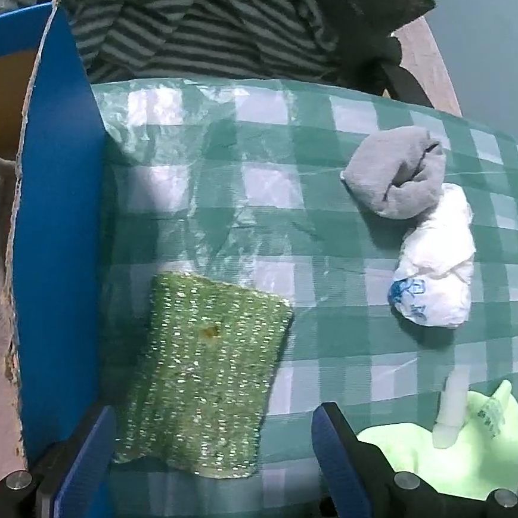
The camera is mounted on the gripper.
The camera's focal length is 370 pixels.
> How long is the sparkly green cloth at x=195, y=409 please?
10.5 cm, roughly.
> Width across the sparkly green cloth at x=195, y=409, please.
My estimate is 6.9 cm.
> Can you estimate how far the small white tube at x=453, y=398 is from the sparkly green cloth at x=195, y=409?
Roughly 16.3 cm in a straight line.
